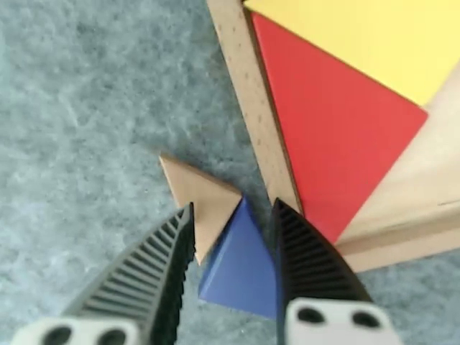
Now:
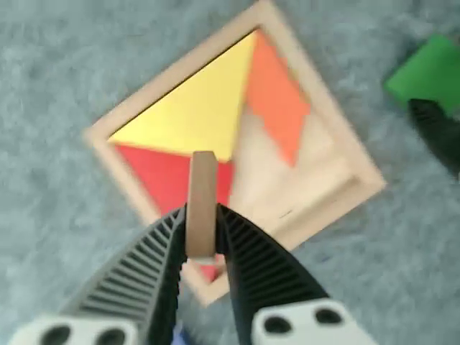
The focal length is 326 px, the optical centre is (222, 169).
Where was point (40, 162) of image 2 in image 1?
[99, 11]
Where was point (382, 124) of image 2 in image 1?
out of view
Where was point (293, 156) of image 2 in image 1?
out of view
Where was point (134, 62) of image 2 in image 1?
out of view
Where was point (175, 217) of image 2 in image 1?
on the gripper
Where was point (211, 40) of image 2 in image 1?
out of view
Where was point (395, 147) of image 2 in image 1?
out of view
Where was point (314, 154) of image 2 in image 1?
out of view
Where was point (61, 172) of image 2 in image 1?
[133, 40]
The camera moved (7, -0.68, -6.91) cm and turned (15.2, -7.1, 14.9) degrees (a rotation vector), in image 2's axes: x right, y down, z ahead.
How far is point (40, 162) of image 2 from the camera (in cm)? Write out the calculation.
Same point in image 1: (99, 11)
Lens distortion: small
Corrected for the turn = (99, 11) rotated by (-15.2, 7.1, -14.9) degrees = (129, 138)
Parallax in x = 129 - 40 = 89 px
Pixels from centre = 129 - 222 = -93 px
Depth = (focal length · move right - pixels from centre · move ahead) / parallax = (326 · 7 - (-93) · (-6.91)) / 89 = (2282 - 642.63) / 89 = 1639.37 / 89 = 18.4 cm
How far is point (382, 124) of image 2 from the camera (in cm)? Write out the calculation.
Same point in image 1: out of view, so can't triangulate
Depth by eye ≈ 17.2 cm
